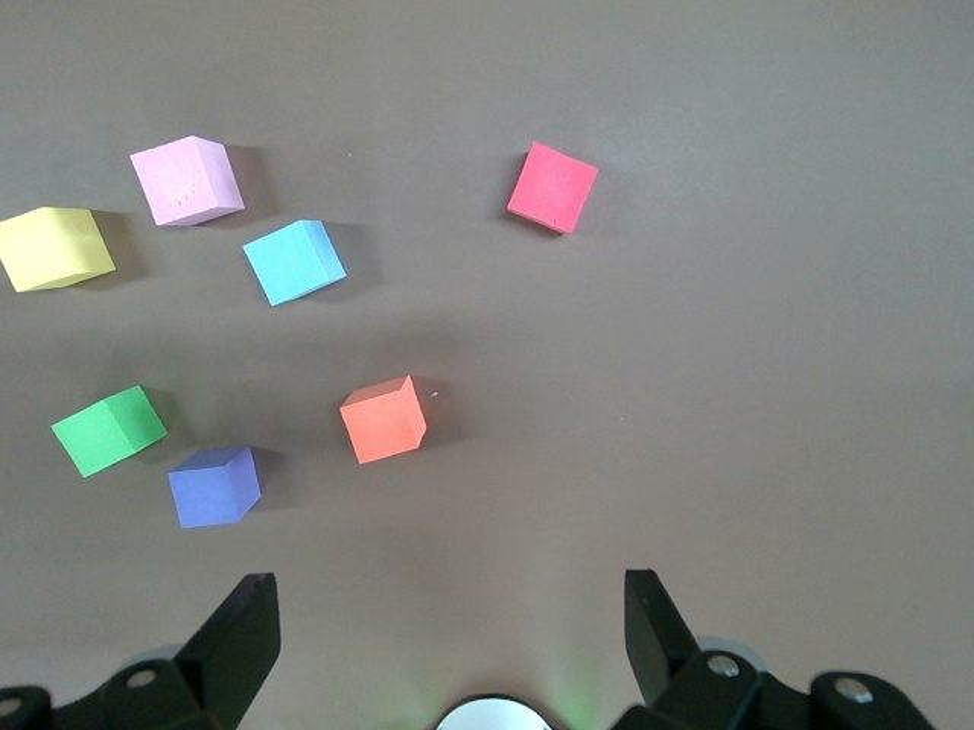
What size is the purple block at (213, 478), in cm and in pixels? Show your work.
Actual size ≈ 7.7 cm
Edge pixels: (208, 451), (222, 524)
Size in pixels = √((222 - 208)² + (524 - 451)²) = 74 px
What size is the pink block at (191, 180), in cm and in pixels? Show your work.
Actual size ≈ 7.6 cm
Edge pixels: (146, 195), (230, 168)
Size in pixels = √((230 - 146)² + (195 - 168)²) = 88 px
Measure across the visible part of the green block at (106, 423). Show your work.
Actual size ≈ 5.9 cm
Edge pixels: (96, 403), (124, 458)
Size in pixels = √((124 - 96)² + (458 - 403)²) = 62 px
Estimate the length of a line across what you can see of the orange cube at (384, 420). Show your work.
Actual size ≈ 7.2 cm
Edge pixels: (374, 384), (394, 455)
Size in pixels = √((394 - 374)² + (455 - 384)²) = 74 px
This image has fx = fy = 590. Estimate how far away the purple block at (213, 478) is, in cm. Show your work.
Distance = focal length × actual size / size in pixels = 590 × 7.7 / 74 = 61.4 cm
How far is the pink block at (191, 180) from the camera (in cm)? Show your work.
Distance = focal length × actual size / size in pixels = 590 × 7.6 / 88 = 51.0 cm
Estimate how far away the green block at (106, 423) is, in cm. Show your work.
Distance = focal length × actual size / size in pixels = 590 × 5.9 / 62 = 56.1 cm
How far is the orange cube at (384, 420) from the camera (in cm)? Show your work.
Distance = focal length × actual size / size in pixels = 590 × 7.2 / 74 = 57.4 cm
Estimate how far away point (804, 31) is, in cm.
53.0
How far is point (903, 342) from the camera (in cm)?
58.9
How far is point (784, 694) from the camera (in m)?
0.10
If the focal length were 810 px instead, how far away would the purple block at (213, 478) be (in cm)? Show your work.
Distance = focal length × actual size / size in pixels = 810 × 7.7 / 74 = 84.3 cm
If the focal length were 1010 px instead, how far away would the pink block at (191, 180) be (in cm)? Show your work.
Distance = focal length × actual size / size in pixels = 1010 × 7.6 / 88 = 87.2 cm
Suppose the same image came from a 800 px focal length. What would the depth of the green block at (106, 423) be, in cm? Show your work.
Distance = focal length × actual size / size in pixels = 800 × 5.9 / 62 = 76.1 cm
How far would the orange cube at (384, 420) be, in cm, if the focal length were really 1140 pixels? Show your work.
Distance = focal length × actual size / size in pixels = 1140 × 7.2 / 74 = 110.9 cm
